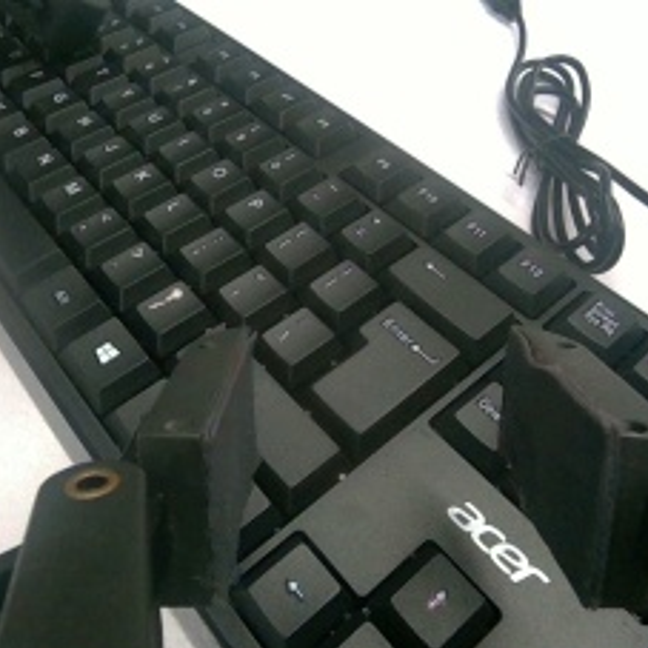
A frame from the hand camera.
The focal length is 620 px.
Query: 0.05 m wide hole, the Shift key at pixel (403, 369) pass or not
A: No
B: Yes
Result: B
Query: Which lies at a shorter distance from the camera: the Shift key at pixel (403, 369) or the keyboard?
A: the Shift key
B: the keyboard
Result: A
